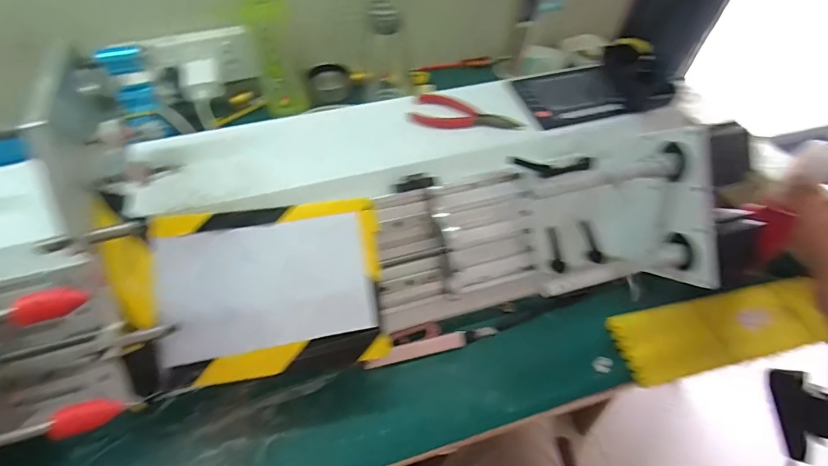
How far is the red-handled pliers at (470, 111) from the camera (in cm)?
48.2
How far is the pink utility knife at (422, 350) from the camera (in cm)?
45.3
